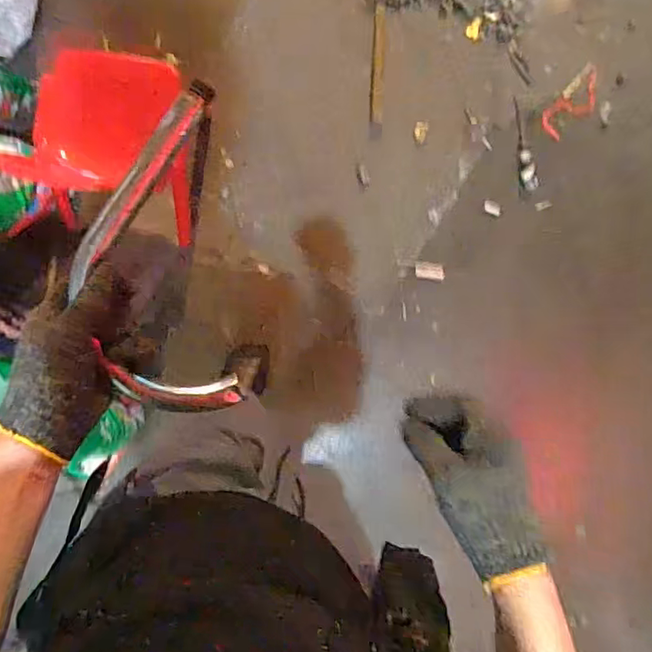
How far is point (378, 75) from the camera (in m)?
1.32
